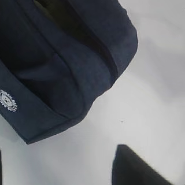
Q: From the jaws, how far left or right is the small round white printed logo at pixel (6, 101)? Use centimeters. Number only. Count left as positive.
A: +6.1
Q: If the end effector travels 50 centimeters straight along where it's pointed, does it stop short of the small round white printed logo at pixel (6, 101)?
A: Nope
